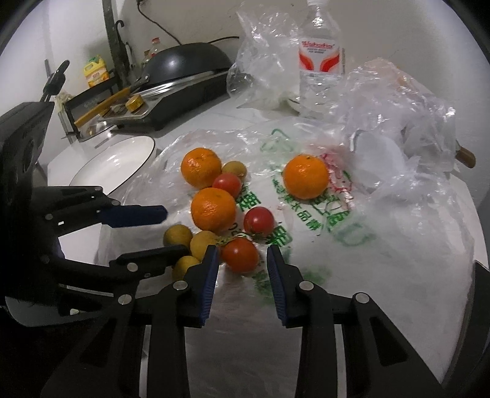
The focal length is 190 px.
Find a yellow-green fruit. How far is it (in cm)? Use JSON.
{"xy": [177, 275], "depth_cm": 12.4}
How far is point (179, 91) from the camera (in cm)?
33.7
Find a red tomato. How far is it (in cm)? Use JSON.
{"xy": [259, 220], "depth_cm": 14.5}
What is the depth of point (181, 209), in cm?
19.2
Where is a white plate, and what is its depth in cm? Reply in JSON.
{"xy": [111, 170], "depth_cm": 26.9}
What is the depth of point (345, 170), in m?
0.16
